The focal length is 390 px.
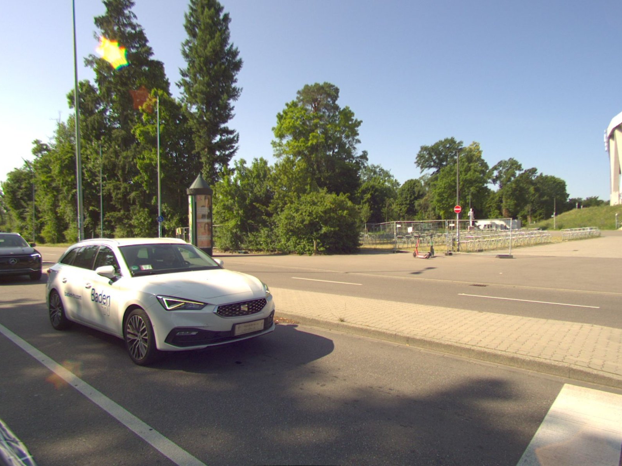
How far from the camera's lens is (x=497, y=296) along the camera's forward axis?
9801 millimetres

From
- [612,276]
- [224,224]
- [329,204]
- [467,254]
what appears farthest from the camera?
[224,224]

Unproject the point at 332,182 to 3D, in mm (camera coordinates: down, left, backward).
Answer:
(-6584, -2809, -51639)

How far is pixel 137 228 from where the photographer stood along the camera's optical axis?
4077 cm

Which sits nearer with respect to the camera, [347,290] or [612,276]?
[347,290]

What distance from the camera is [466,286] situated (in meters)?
12.1

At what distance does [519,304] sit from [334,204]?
17.7 m

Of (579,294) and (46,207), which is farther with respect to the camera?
(46,207)

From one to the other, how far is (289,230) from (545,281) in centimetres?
1556

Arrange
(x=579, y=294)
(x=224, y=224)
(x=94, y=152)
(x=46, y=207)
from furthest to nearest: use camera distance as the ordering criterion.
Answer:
(x=46, y=207)
(x=94, y=152)
(x=224, y=224)
(x=579, y=294)

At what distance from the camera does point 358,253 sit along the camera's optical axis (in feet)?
85.4

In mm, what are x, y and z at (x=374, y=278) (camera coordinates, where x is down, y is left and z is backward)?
(1615, -2313, -14260)

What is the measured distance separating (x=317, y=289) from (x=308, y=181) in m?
18.0

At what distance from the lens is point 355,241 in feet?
85.0

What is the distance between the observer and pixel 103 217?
50.8 meters

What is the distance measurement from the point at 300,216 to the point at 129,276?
20678mm

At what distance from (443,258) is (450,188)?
58.6 m

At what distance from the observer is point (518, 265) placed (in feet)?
55.8

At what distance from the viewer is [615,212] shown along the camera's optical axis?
2524 inches

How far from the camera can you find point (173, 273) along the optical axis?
502 centimetres

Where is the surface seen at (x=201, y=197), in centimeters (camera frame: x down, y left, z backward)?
(-222, 711, -2503)

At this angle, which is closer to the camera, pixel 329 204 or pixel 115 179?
pixel 329 204

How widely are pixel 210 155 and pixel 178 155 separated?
4.76m
